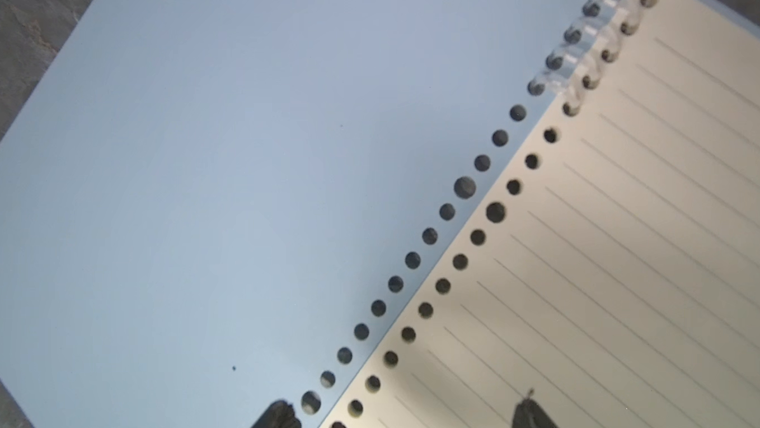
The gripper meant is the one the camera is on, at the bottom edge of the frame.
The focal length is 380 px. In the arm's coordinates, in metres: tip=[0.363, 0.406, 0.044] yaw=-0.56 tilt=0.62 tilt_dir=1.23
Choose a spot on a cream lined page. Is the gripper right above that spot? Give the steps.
Cream lined page: pixel (708, 279)
Spot straight below the gripper: (421, 381)
Offset right in the image ≈ 0.087 m
Offset up in the image ≈ 0.032 m
Image right, in the arm's axes = (cos(yaw), sin(yaw)) = (cos(-0.56), sin(-0.56)) = (0.847, -0.531)
Image up, in the arm's axes = (-sin(yaw), cos(yaw)) = (0.531, 0.847)
Move = offset right × image right + offset up × image up = 0.087 × (0.847, -0.531) + 0.032 × (0.531, 0.847) = (0.091, -0.019) m
Goal = tip + move = (0.363, 0.406) + (0.091, -0.019) = (0.454, 0.387) m
Distance to move = √(0.091² + (-0.019)²) = 0.093 m
Lined up (within 0.02 m)? 0.093 ≥ 0.02, so no
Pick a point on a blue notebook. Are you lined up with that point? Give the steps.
Blue notebook: pixel (368, 97)
Spot straight below the gripper: (421, 381)
Offset right in the image ≈ -0.019 m
Offset up in the image ≈ 0.092 m
Image right, in the arm's axes = (cos(yaw), sin(yaw)) = (cos(-0.56), sin(-0.56)) = (0.847, -0.531)
Image up, in the arm's axes = (-sin(yaw), cos(yaw)) = (0.531, 0.847)
Move = offset right × image right + offset up × image up = -0.019 × (0.847, -0.531) + 0.092 × (0.531, 0.847) = (0.033, 0.088) m
Goal = tip + move = (0.363, 0.406) + (0.033, 0.088) = (0.396, 0.494) m
Distance to move = √(0.033² + 0.088²) = 0.094 m
Lined up (within 0.02 m)? 0.094 ≥ 0.02, so no
